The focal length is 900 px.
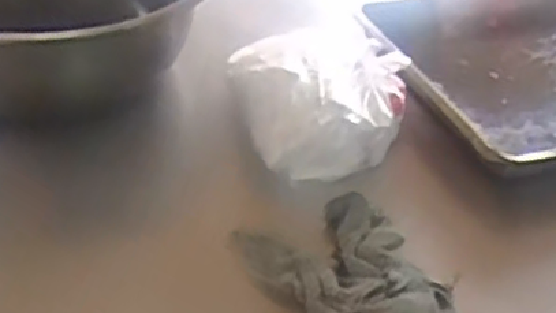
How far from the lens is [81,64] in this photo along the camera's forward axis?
1.023m

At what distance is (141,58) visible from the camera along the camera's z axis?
1031 mm

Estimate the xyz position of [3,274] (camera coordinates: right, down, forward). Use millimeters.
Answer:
(-319, 136, 1087)

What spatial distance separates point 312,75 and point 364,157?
109 millimetres

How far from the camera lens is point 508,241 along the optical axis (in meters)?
0.935

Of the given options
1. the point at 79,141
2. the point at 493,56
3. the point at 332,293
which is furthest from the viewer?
the point at 493,56

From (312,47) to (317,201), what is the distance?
20.1 cm

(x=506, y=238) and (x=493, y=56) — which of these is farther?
(x=493, y=56)

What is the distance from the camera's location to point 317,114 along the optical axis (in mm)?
918

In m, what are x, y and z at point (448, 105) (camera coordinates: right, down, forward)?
(0.193, -0.057, 1.003)

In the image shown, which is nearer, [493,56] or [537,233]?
[537,233]

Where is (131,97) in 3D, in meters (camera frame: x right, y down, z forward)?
(-0.169, -0.069, 1.058)

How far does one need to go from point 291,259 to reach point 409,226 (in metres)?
0.138

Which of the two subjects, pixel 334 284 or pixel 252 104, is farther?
pixel 252 104

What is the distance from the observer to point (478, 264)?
34.09 inches

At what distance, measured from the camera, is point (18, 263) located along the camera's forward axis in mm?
1082

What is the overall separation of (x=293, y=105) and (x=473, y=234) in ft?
0.759

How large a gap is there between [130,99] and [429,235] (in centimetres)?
39.2

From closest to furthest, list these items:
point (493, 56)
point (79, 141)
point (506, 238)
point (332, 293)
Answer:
point (332, 293) < point (506, 238) < point (79, 141) < point (493, 56)

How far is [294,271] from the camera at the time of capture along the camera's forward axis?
804mm

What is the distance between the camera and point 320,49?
1015 mm

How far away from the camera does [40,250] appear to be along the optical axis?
107.6cm

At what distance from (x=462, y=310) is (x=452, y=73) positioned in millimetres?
443
